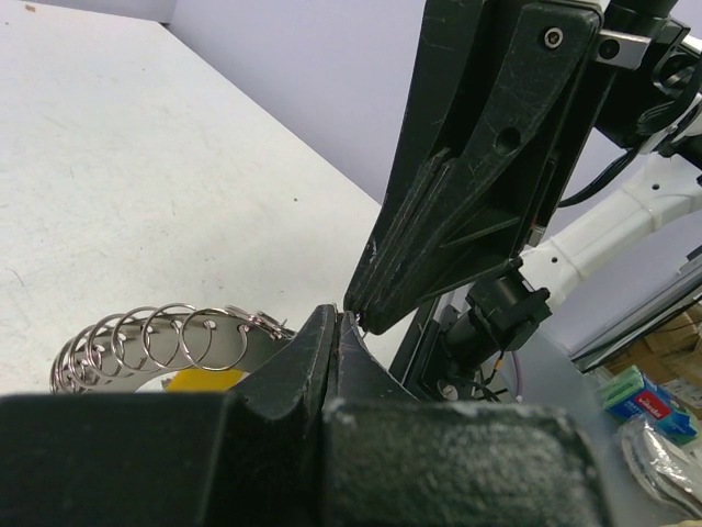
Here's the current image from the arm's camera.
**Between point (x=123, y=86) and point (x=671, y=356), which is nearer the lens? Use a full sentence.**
Measured from the camera, the closer of point (x=671, y=356) and point (x=123, y=86) is point (x=123, y=86).

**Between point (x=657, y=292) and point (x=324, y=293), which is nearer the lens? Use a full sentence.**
Measured from the camera, the closer of point (x=324, y=293) and point (x=657, y=292) is point (x=324, y=293).

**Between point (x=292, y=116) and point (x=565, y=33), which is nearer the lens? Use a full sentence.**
Measured from the camera, the closer of point (x=565, y=33) and point (x=292, y=116) is point (x=565, y=33).

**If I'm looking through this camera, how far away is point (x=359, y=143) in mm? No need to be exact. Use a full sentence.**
In camera coordinates, point (x=359, y=143) has a depth of 818 millimeters.

